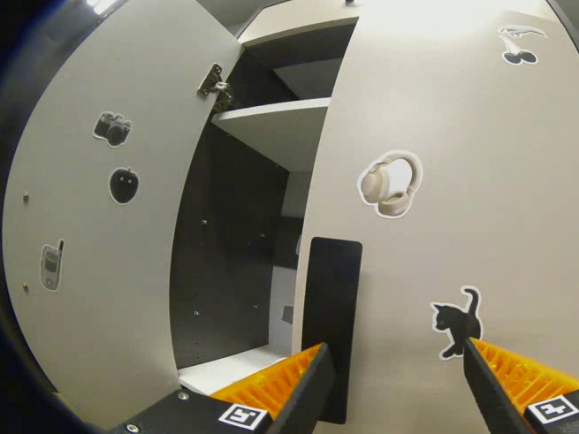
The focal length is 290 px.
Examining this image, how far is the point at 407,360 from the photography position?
0.168 metres

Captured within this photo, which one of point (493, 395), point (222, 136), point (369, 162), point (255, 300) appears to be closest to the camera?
point (493, 395)

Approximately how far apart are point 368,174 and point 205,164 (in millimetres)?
303

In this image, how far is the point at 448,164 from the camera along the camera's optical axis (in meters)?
0.183

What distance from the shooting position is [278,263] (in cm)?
61.3

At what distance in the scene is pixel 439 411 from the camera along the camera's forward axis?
14.6 cm

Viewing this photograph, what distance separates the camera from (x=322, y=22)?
1.087ft

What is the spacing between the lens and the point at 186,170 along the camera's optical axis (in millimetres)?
398

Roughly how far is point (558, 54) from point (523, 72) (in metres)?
0.068

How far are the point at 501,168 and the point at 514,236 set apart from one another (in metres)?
0.060

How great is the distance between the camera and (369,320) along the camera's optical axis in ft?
0.616

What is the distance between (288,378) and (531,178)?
0.220m

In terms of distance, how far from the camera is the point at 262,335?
0.589m

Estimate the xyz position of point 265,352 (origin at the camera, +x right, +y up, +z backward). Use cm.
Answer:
(-7.6, -32.7, -55.6)

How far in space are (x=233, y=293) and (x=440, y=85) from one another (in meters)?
0.497

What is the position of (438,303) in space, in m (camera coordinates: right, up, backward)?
(0.098, -0.070, -0.166)

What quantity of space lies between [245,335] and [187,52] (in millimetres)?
576

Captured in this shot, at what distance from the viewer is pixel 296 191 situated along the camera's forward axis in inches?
24.48

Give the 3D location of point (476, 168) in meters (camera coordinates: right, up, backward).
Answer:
(0.134, 0.042, -0.171)

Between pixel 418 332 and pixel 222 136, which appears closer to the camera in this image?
pixel 418 332

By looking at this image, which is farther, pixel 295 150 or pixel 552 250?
pixel 295 150

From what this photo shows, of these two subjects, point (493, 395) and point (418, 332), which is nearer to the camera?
point (493, 395)

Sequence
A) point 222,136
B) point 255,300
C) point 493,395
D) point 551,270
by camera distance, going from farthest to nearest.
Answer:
1. point 255,300
2. point 222,136
3. point 551,270
4. point 493,395
